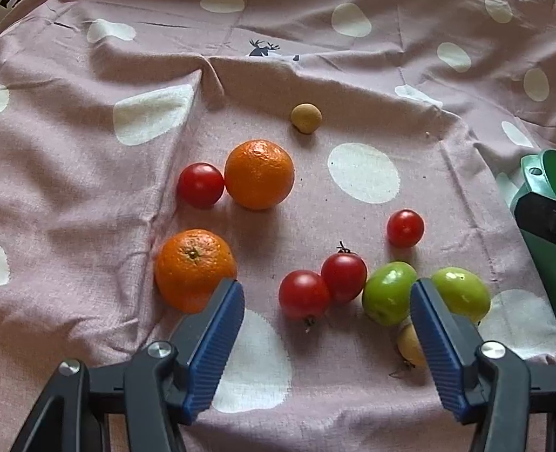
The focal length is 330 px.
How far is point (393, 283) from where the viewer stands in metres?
0.177

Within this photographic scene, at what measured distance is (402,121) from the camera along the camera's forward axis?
303mm

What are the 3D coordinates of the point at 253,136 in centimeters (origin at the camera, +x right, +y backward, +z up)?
(-2.2, -26.8, 7.3)

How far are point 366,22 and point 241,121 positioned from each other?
0.312 metres

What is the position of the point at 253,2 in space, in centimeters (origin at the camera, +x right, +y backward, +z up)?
(-4.9, -41.6, 33.1)

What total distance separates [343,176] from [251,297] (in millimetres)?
130

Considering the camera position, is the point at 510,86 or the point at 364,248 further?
the point at 510,86

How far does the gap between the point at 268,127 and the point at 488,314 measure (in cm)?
23.4

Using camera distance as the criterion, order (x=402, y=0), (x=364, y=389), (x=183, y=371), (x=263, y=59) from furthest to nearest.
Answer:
(x=402, y=0)
(x=263, y=59)
(x=364, y=389)
(x=183, y=371)

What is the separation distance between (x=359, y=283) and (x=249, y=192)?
8.5 centimetres

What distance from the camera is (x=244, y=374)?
16.2 cm

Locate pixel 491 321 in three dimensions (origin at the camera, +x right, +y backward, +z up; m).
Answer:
(0.151, -0.197, -0.073)

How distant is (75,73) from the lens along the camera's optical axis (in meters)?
0.253

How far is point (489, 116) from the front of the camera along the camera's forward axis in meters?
0.409

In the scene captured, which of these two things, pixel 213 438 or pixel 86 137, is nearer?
pixel 213 438

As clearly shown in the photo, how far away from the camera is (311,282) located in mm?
176

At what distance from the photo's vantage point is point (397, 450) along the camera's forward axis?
0.125 m

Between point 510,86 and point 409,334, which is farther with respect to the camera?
point 510,86

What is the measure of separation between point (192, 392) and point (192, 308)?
90mm

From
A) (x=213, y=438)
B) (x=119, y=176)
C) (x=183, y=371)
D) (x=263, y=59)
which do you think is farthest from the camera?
(x=263, y=59)

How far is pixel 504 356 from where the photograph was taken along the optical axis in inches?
2.52

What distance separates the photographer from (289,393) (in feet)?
0.517

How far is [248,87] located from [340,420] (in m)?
0.265
